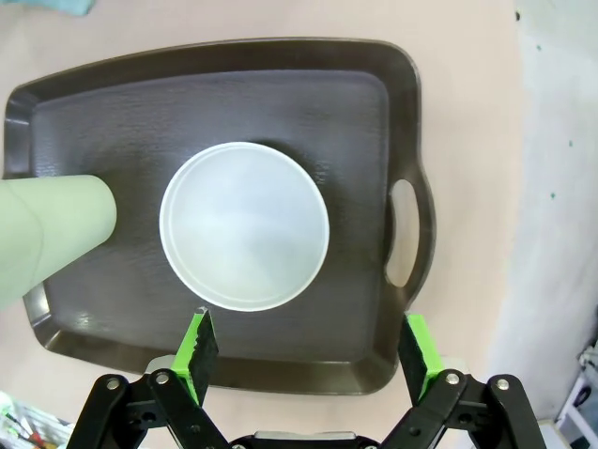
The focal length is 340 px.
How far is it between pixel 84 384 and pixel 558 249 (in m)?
1.62

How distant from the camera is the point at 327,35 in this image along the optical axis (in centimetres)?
24.2

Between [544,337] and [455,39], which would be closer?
[455,39]

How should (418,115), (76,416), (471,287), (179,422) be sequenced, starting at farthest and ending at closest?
(76,416), (471,287), (418,115), (179,422)

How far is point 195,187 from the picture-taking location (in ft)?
0.82

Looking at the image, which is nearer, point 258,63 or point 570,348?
point 258,63

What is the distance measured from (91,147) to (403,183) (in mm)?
270

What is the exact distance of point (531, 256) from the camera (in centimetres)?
119.0

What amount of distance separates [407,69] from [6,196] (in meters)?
0.28

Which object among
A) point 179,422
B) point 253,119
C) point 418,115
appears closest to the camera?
point 179,422

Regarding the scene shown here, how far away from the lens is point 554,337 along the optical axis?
1.26m

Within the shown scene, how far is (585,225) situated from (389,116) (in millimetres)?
1501

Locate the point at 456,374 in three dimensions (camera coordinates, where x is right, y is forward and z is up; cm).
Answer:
(5.1, 9.6, -4.8)

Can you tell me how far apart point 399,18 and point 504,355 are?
1559 millimetres

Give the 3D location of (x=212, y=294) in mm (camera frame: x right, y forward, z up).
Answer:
(-61, 235, -50)

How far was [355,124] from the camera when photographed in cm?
25.4

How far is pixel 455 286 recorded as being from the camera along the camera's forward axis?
281 mm

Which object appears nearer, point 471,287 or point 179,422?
point 179,422

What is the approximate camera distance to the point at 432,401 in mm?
85

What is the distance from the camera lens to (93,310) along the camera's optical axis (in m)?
0.30

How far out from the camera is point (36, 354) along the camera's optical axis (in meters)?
0.33

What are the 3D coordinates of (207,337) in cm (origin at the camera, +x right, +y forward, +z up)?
(-3.6, 12.6, -4.4)

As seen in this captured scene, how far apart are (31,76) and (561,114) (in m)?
1.61
